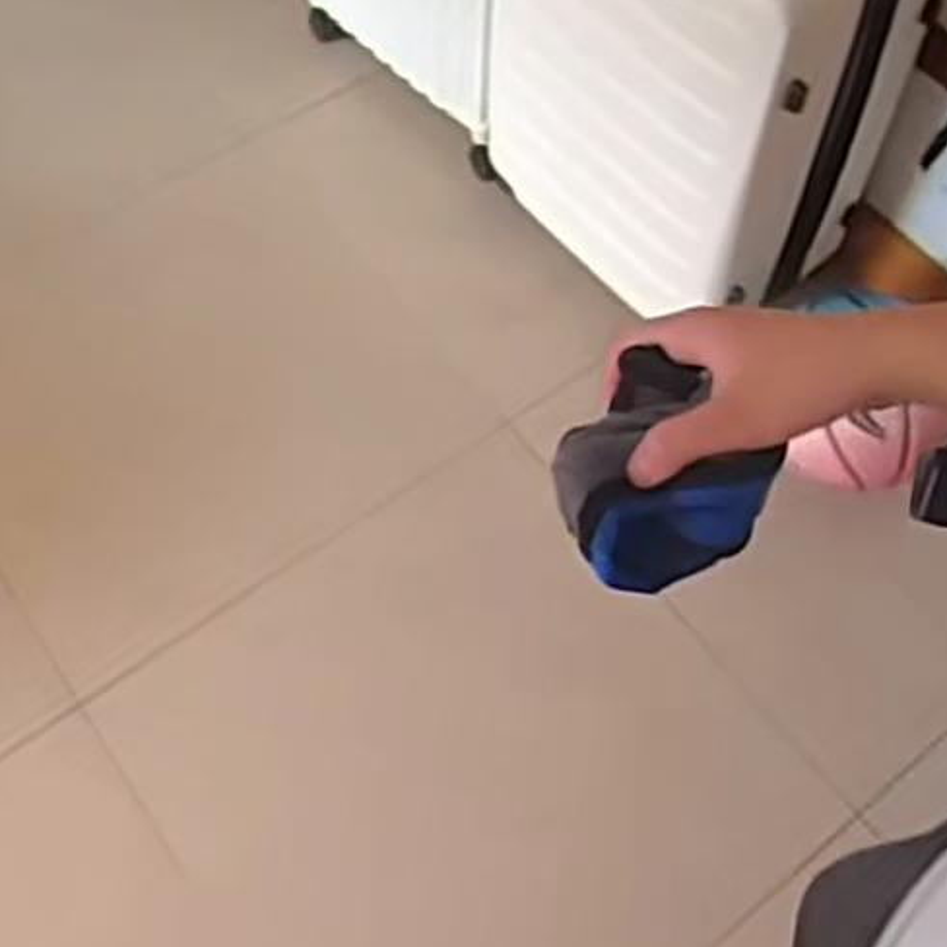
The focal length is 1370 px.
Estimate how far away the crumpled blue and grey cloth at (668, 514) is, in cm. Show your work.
Endpoints: (708, 375), (578, 551)
Real size ≈ 9.3 cm
Size in the image = √((708 - 578)² + (551 - 375)²) = 219 px
Depth = focal length × real size / size in the image = 1370 × 9.3 / 219 = 58.2 cm
